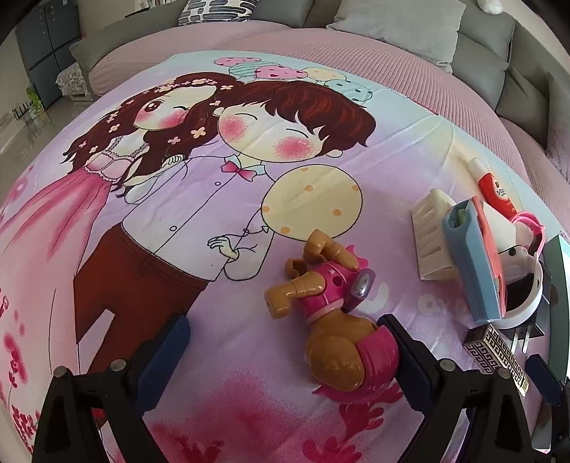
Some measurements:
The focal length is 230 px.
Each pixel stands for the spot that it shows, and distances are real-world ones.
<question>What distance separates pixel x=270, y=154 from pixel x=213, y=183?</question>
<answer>1.8 inches</answer>
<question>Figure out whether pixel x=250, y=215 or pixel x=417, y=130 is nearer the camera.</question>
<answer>Pixel x=250, y=215</answer>
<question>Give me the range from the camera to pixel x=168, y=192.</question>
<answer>5.7 inches</answer>
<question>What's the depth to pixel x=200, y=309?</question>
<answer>4.2 inches</answer>
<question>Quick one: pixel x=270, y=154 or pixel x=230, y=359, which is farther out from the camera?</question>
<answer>Pixel x=270, y=154</answer>
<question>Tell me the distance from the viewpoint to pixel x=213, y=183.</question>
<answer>5.9 inches</answer>
